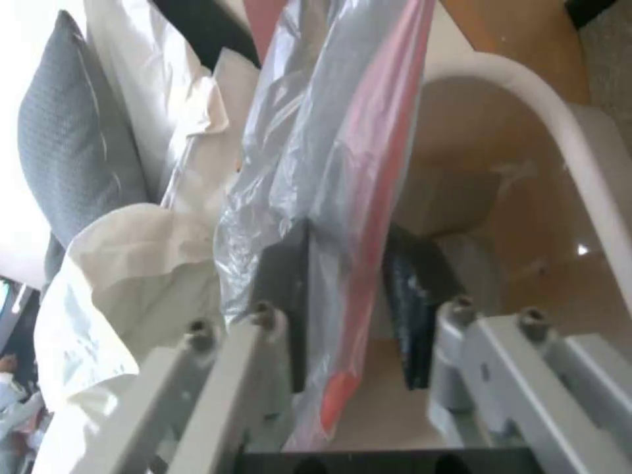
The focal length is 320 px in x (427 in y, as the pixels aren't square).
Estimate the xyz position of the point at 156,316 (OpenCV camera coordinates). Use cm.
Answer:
(-22.9, 8.6, 45.8)

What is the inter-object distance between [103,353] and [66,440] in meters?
0.077

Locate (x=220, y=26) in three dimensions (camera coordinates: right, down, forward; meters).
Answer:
(-0.220, -0.368, 0.739)

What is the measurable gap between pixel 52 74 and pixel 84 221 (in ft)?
0.754

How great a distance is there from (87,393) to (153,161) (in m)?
0.431

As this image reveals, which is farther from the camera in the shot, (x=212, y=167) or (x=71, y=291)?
(x=212, y=167)

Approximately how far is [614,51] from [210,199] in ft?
2.440

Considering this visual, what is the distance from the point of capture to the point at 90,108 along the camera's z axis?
1.988 feet

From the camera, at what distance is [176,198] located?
58.7 centimetres

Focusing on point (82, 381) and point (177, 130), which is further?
point (177, 130)

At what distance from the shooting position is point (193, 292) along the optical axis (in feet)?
1.632

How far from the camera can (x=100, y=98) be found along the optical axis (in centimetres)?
62.2

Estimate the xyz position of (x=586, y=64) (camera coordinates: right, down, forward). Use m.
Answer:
(0.494, -0.236, 0.574)

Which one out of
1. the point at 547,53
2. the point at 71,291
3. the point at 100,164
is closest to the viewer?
the point at 71,291

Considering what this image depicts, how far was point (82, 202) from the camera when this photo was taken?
1.951ft

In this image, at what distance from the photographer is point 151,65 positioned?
0.658 metres

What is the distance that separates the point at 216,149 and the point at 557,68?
23.16 inches

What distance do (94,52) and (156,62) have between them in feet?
0.386

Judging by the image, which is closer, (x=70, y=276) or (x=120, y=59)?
(x=70, y=276)

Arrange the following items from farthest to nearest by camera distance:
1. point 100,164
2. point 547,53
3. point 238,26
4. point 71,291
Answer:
point 238,26, point 100,164, point 547,53, point 71,291

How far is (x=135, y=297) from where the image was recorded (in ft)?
1.396

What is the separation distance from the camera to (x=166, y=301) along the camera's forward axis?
1.549ft

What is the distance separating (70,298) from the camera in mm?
355
